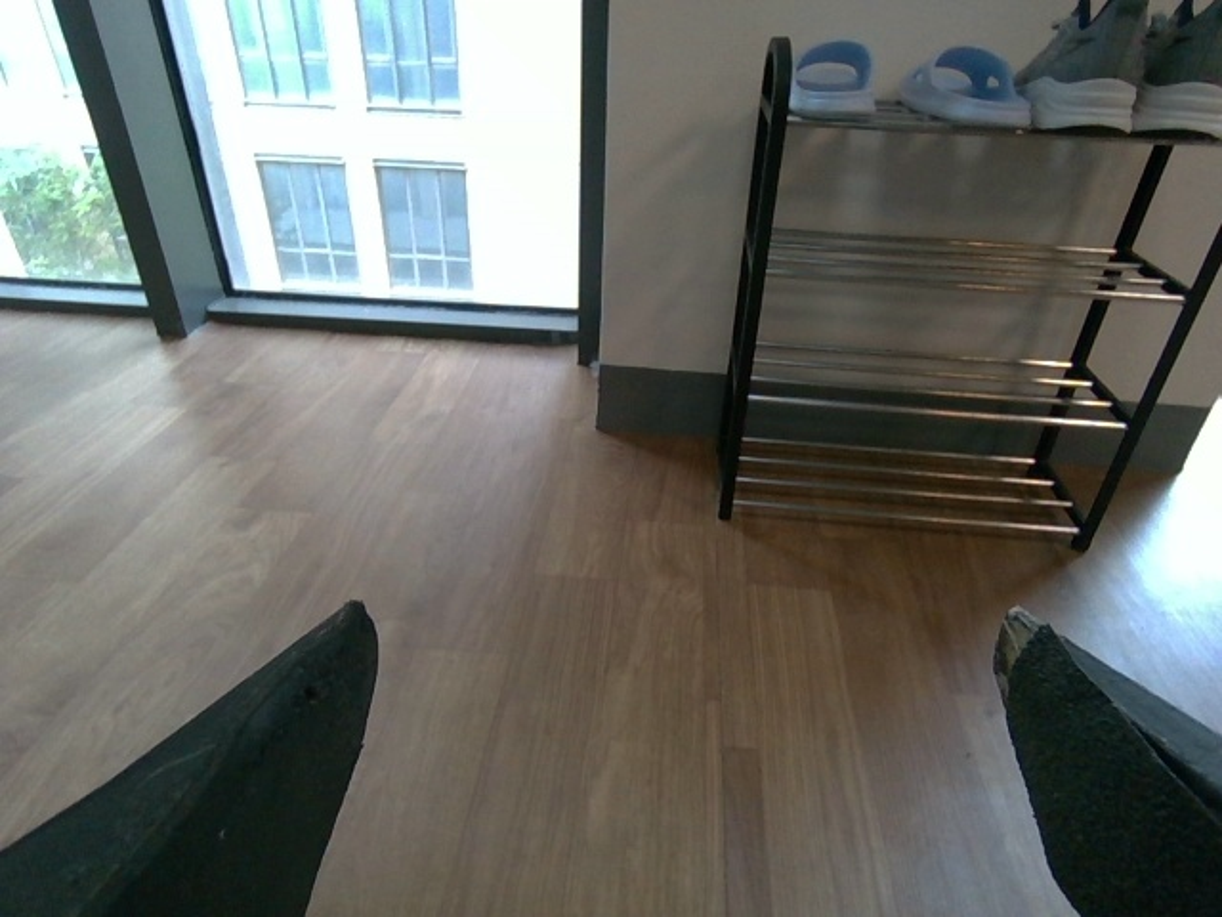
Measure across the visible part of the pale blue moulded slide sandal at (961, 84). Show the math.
Physical span ≈ 12.0 cm
Edges: (904, 81), (1014, 88)
Span in pixels = sqrt((1014 - 904)^2 + (88 - 81)^2) = 110 px
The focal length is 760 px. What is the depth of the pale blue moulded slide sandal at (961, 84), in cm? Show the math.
Distance from the camera = focal length * physical span / span in pixels = 760 * 12.0 / 110 = 82.9 cm
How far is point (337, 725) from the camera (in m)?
0.087
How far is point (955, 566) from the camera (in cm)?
102.3
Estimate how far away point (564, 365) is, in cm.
152.5
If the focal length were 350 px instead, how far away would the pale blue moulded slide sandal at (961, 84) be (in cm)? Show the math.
Distance from the camera = focal length * physical span / span in pixels = 350 * 12.0 / 110 = 38.2 cm
